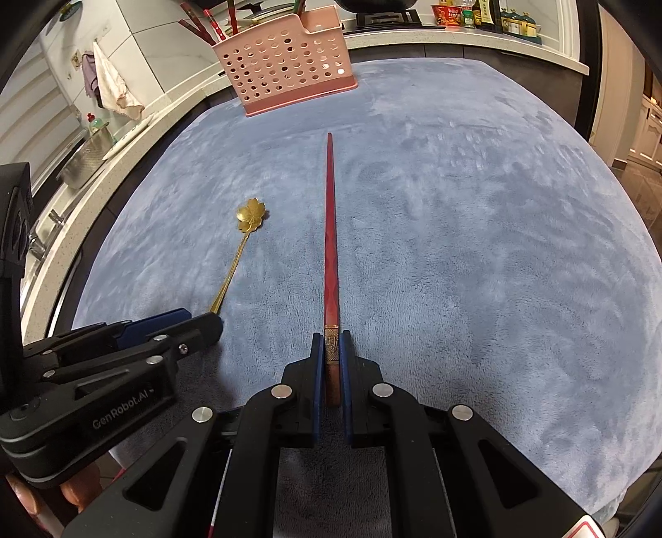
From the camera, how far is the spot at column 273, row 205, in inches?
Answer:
Roughly 8 in
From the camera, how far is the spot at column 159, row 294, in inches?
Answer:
Roughly 7 in
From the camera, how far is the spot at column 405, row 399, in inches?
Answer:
Roughly 3 in
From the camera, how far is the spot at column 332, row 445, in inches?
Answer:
Roughly 4 in
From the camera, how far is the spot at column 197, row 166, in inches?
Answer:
Roughly 11 in
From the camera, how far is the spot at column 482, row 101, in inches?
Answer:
Roughly 9 in
